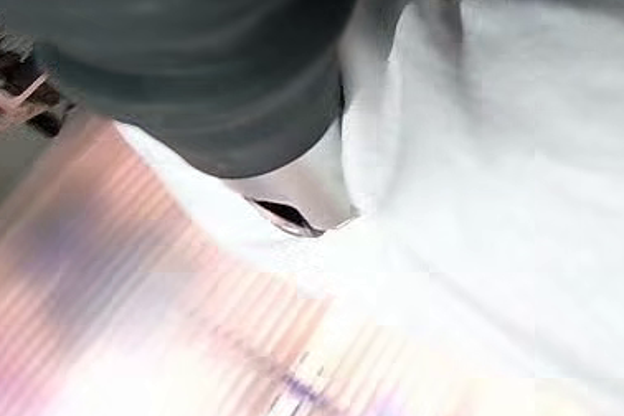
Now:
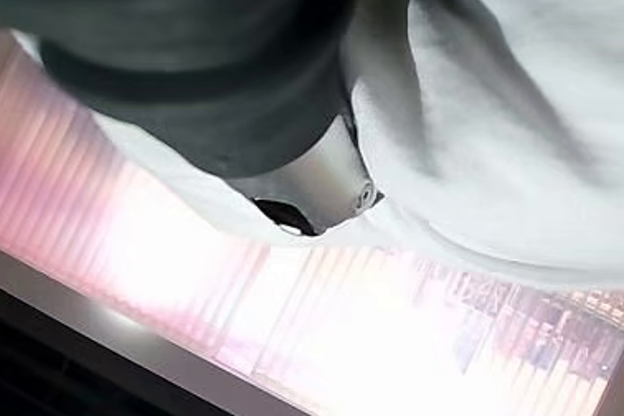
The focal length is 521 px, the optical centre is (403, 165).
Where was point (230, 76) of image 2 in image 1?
on the gripper
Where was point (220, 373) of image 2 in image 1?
out of view
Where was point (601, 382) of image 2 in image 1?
out of view
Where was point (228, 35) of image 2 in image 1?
on the gripper
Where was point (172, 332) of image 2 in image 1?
out of view
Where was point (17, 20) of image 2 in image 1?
on the gripper
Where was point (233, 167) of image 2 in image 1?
on the gripper
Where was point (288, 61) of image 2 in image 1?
on the gripper
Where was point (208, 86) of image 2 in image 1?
on the gripper
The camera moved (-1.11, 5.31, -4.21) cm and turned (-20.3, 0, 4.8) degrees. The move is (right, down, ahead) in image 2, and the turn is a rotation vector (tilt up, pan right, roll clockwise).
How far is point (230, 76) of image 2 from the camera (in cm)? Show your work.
Same point in image 1: it moves with the camera, so can't triangulate
Depth by eye ≈ 7.6 cm
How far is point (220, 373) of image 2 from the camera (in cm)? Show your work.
Same point in image 1: out of view, so can't triangulate
Depth by eye ≈ 174.9 cm
